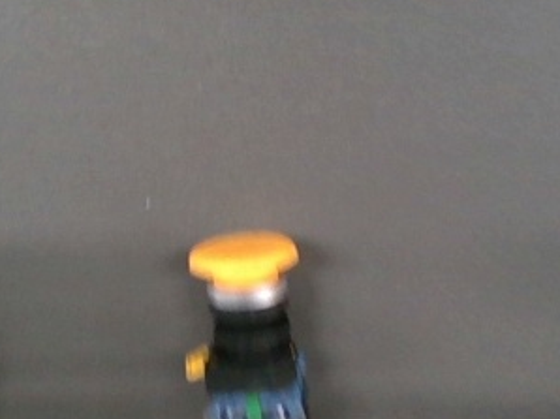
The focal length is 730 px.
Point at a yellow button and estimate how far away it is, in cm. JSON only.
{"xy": [237, 260], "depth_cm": 25.7}
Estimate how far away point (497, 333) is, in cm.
27.5
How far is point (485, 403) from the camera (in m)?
0.280
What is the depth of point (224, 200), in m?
0.275
